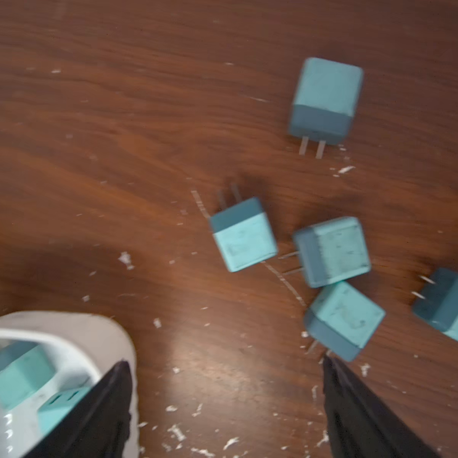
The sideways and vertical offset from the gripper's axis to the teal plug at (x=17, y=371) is 7.0 inches left and 4.6 inches down.
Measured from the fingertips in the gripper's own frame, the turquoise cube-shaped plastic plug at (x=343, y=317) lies 3.6 inches right, 2.1 inches down and 3.3 inches forward.
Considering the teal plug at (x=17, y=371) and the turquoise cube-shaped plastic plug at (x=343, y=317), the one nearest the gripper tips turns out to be the turquoise cube-shaped plastic plug.
